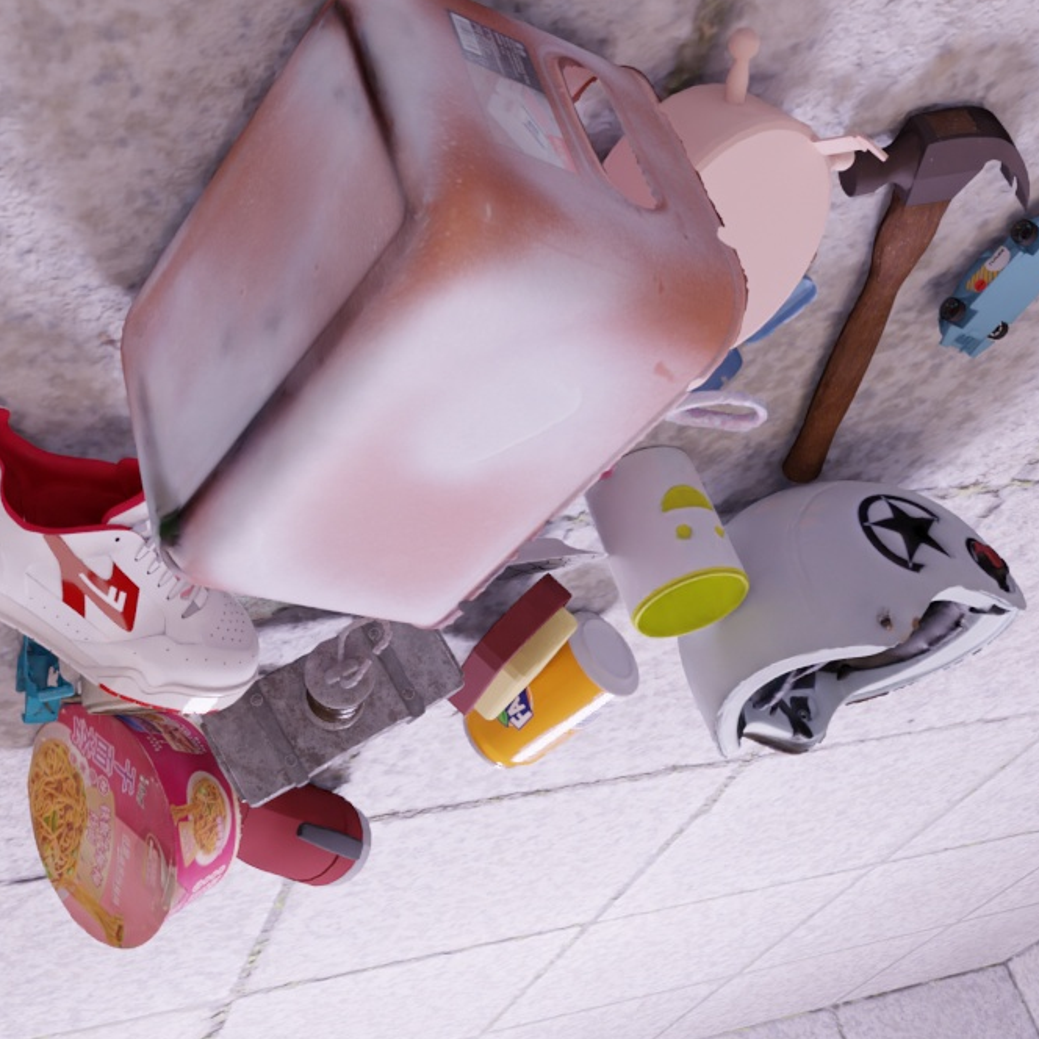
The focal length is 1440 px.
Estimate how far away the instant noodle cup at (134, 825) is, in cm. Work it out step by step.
Edge pixels: (134, 713), (134, 947)
True span across the view ~ 17.1 cm
Span in pixels = 947 - 713 = 234 px
Depth = focal length * true span / span in pixels = 1440 * 17.1 / 234 = 105.2 cm
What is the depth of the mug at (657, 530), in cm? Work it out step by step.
Edge pixels: (625, 455), (703, 628)
True span across the view ~ 12.9 cm
Span in pixels = sqrt((703 - 625)**2 + (628 - 455)**2) = 190 px
Depth = focal length * true span / span in pixels = 1440 * 12.9 / 190 = 97.8 cm
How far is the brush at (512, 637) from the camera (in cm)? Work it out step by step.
Edge pixels: (565, 588), (458, 711)
True span across the view ~ 12.1 cm
Span in pixels = sqrt((565 - 458)**2 + (711 - 588)**2) = 163 px
Depth = focal length * true span / span in pixels = 1440 * 12.1 / 163 = 106.9 cm
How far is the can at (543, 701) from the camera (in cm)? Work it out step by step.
Edge pixels: (486, 760), (621, 635)
True span across the view ~ 14.9 cm
Span in pixels = sqrt((621 - 486)**2 + (760 - 635)**2) = 184 px
Depth = focal length * true span / span in pixels = 1440 * 14.9 / 184 = 116.6 cm
